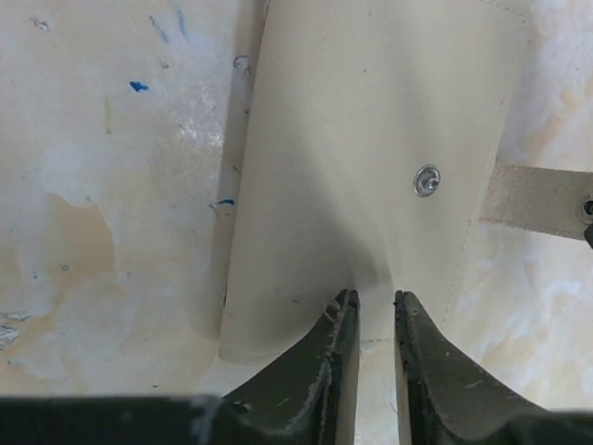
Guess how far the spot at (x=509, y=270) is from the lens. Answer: 19.5 cm
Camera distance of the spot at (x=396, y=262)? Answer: 15.2 cm
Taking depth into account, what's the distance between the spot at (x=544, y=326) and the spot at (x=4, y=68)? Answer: 19.5 cm
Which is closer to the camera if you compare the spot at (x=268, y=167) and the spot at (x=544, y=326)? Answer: The spot at (x=268, y=167)
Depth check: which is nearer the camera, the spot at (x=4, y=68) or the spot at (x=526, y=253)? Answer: The spot at (x=4, y=68)
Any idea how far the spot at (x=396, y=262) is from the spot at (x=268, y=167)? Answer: 4.6 cm
